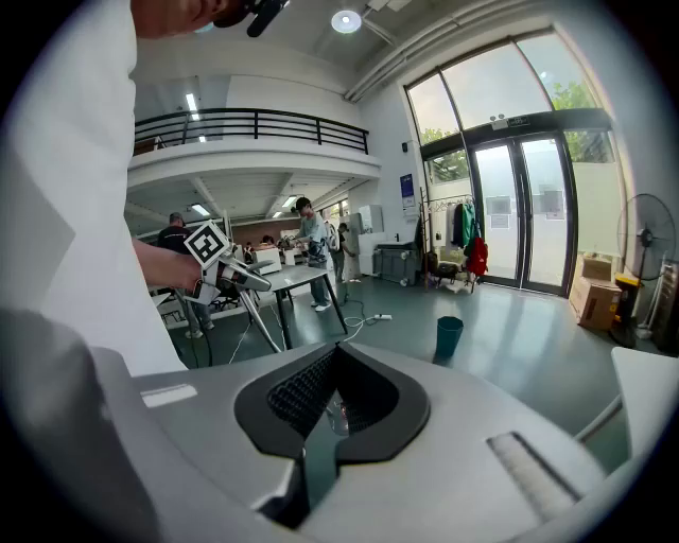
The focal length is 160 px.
Measure how far the spot at pixel 351,311 and the spot at pixel 352,273 are from each other. Measure in m.
Around 2.06 meters.

Okay, the spot at pixel 245,317 versus the spot at pixel 406,245: which one's closer to the camera?
The spot at pixel 245,317 is the nearer one.

Which has the lower depth value, the spot at pixel 351,311 or the spot at pixel 418,167?
The spot at pixel 351,311 is the nearer one.

